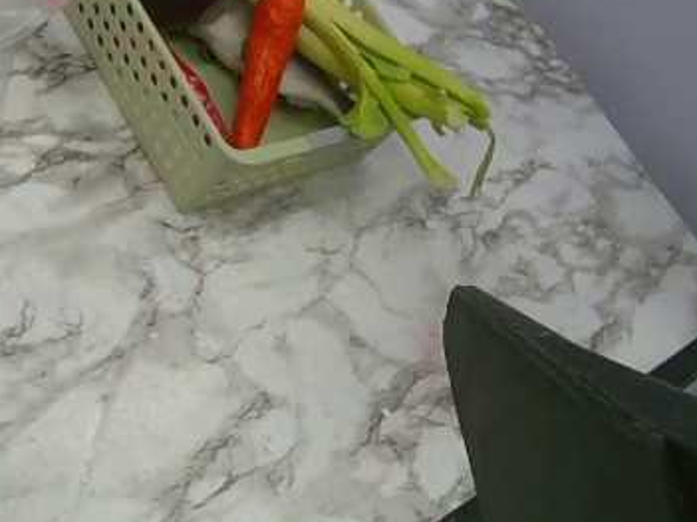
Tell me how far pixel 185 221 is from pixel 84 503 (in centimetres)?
19.3

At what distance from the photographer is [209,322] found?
1.591ft

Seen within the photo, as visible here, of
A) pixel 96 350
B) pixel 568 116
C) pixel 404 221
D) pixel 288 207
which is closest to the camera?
pixel 96 350

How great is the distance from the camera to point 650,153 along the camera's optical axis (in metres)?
0.898

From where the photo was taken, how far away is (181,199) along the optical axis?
50.1cm

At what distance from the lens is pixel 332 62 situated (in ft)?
1.902

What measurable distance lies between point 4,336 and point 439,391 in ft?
0.980

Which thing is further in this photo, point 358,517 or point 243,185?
point 243,185

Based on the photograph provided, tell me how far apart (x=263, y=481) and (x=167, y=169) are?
0.204 metres

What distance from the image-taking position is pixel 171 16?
1.681 ft

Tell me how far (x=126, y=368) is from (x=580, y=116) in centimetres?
60.8

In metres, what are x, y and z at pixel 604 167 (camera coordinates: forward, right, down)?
(0.835, 0.261, -0.098)

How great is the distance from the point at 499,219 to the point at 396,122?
19.8 cm

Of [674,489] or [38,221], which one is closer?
[674,489]

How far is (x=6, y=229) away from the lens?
1.430ft

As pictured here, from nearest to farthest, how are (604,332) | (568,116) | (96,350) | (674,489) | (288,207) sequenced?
(674,489), (96,350), (288,207), (604,332), (568,116)

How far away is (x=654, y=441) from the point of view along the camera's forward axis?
0.081 meters

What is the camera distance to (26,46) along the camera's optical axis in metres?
0.504

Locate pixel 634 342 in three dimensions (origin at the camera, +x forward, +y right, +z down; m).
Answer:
(0.718, 0.245, 0.069)

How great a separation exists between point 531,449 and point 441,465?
44.3cm

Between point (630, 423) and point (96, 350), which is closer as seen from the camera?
point (630, 423)

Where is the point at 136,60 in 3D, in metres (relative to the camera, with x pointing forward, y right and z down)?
(0.486, -0.138, -0.130)

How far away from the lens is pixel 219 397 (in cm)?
46.5
